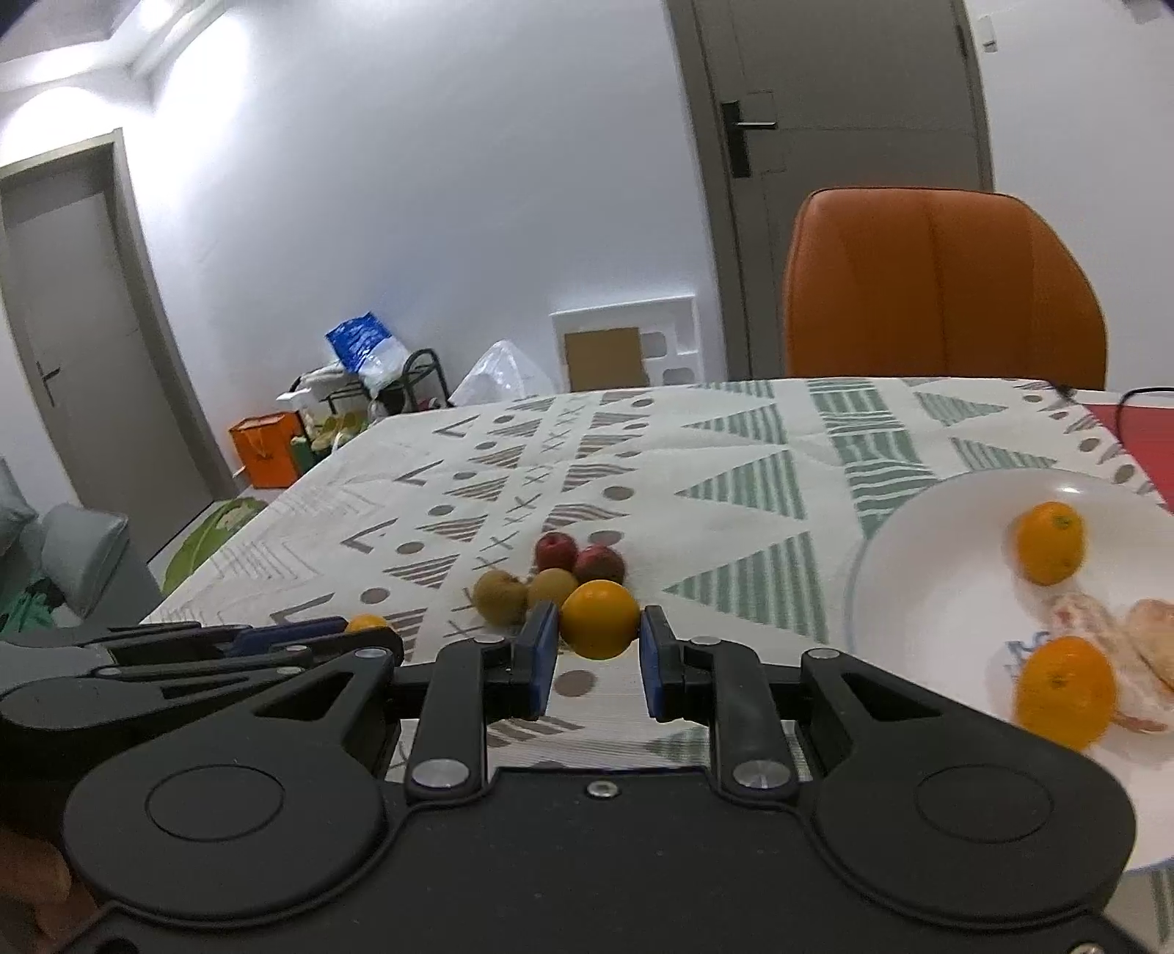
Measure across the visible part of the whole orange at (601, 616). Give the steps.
True size: about 2.0 cm
Opposite edges: (571, 647), (627, 591)
Size in the image = sqrt((627 - 571)^2 + (647 - 591)^2) = 79 px
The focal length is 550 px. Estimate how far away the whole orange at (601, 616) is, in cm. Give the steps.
Distance = focal length * true size / size in the image = 550 * 2.0 / 79 = 13.9 cm
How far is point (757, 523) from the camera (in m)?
0.29
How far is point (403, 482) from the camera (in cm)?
42.0
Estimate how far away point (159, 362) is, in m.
1.99
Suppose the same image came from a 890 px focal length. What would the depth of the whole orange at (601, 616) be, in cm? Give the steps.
Distance = focal length * true size / size in the image = 890 * 2.0 / 79 = 22.5 cm
